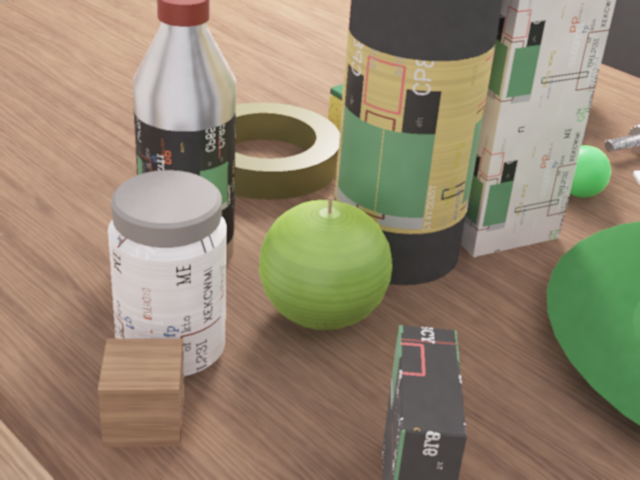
The z-distance from the camera to the ball @ (590, 172) is 27.8 inches.
The estimated depth of the jar @ (170, 263) from the camera is 19.1 inches.
The distance between the lens and the block @ (142, 393) is 18.5 inches.
Of the two, the surface at (625, 14) and the surface at (239, 117), the one nearest the camera is the surface at (239, 117).
The direct distance between the surface at (615, 247) and the ball @ (590, 172) works out to 3.0 inches.
Ranking the surface at (177, 216) and the surface at (276, 111) by depth, the farther comes out as the surface at (276, 111).
